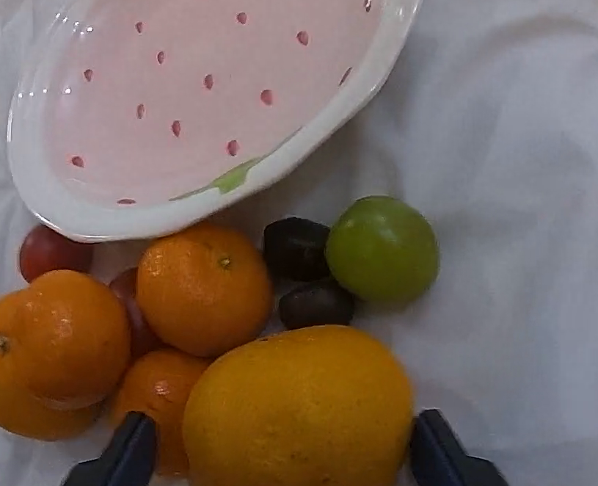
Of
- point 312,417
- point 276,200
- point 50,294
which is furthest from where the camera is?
point 276,200

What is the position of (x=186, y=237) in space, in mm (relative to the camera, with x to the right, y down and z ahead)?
(-35, -2, 137)

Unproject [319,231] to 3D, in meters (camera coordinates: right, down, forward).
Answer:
(0.006, -0.004, 0.141)

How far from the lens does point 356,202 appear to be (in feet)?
0.428

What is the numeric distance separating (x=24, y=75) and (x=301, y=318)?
0.200 metres

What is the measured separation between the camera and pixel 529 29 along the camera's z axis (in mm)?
133

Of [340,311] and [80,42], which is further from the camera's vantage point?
[80,42]

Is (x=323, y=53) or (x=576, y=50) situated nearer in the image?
(x=576, y=50)

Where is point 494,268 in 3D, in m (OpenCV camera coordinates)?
(0.055, 0.006, 0.119)

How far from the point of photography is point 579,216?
4.34 inches

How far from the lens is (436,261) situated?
122 mm

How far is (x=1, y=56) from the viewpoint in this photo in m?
0.241

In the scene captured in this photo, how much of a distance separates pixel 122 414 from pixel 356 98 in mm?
118

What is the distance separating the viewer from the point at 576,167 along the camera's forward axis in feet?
0.374

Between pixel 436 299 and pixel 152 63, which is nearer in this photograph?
pixel 436 299

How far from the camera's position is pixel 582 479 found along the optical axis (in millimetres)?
89

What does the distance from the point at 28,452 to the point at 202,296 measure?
12.9 cm

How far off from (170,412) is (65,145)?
0.461 feet

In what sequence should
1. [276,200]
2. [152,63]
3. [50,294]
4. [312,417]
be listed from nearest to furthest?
[312,417], [50,294], [276,200], [152,63]

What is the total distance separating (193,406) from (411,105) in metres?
0.112

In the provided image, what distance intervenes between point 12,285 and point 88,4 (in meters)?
0.157

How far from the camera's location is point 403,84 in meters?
0.143

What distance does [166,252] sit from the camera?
135mm
